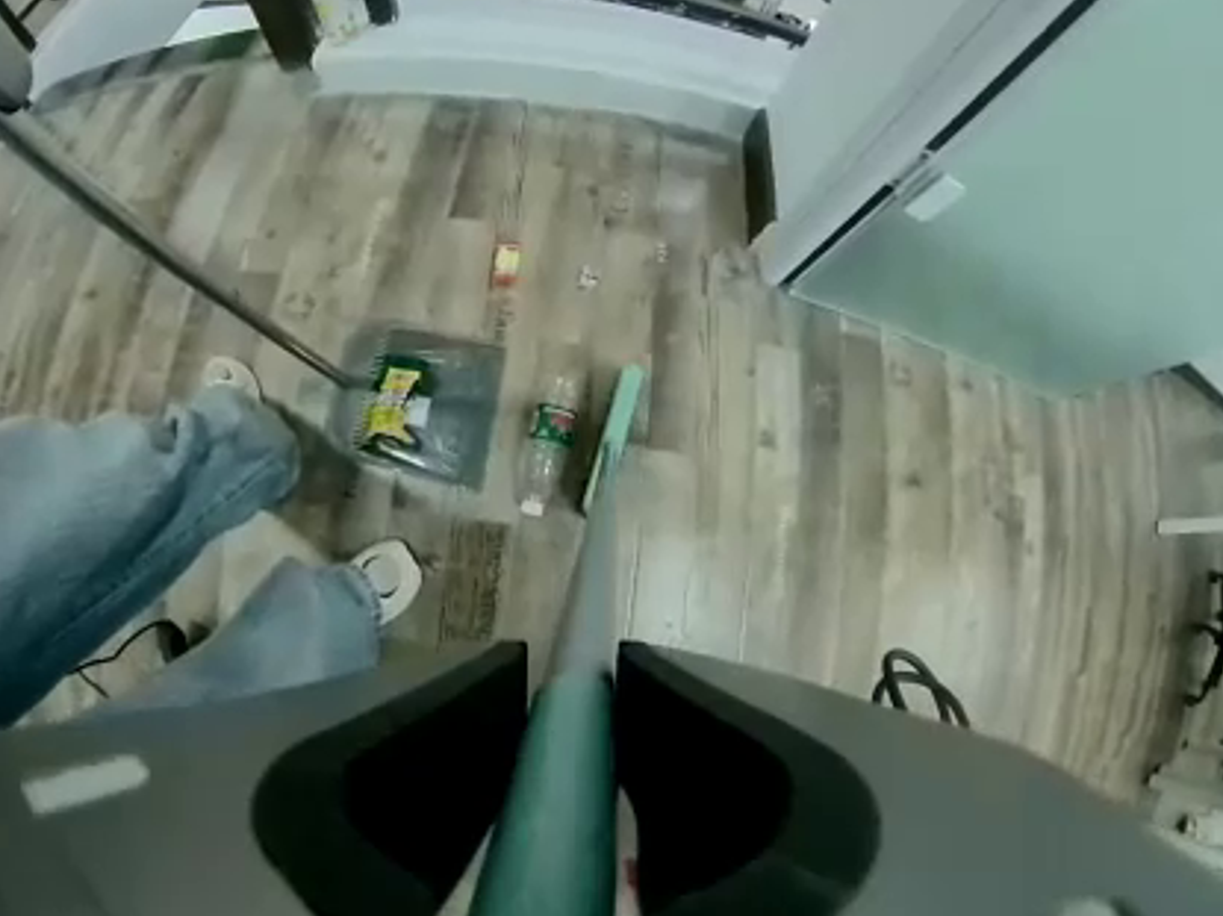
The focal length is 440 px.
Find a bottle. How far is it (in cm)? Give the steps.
Pixel: (552, 425)
Edges: (533, 513), (564, 366)
Size in pixels = √((564 - 533)² + (513 - 366)²) = 150 px
Actual size ≈ 27.1 cm
Depth = focal length × actual size / size in pixels = 440 × 27.1 / 150 = 79.5 cm
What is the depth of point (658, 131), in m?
0.933
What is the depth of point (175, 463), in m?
0.354
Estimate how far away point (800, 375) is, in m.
0.862
